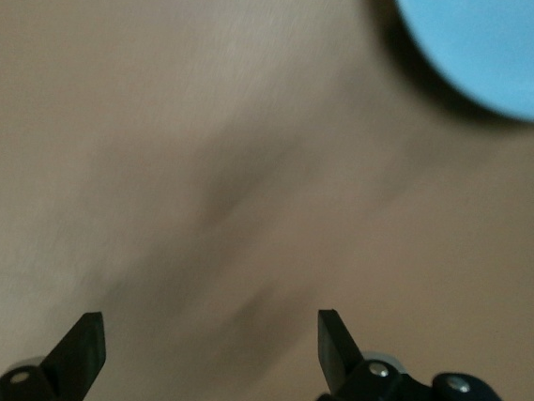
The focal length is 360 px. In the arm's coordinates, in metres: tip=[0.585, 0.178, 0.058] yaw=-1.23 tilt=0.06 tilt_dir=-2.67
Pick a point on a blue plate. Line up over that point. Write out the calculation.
Blue plate: at (465, 6)
Going straight down, the gripper lands at: (216, 262)
Gap right in the picture ~ 0.139 m
Gap up in the picture ~ 0.148 m
Picture right, in the arm's axes = (cos(yaw), sin(yaw)) = (cos(-1.23), sin(-1.23)) = (0.334, -0.942)
Picture up, in the arm's axes = (-sin(yaw), cos(yaw)) = (0.942, 0.334)
Move = gap right * picture right + gap up * picture up = 0.139 * (0.334, -0.942) + 0.148 * (0.942, 0.334) = (0.186, -0.082) m
Goal = tip + move = (0.585, 0.178) + (0.186, -0.082) = (0.771, 0.096) m
Distance to move = sqrt(0.186**2 + (-0.082)**2) = 0.203 m
Lined up already (within 0.02 m)? 0.203 >= 0.02, so no
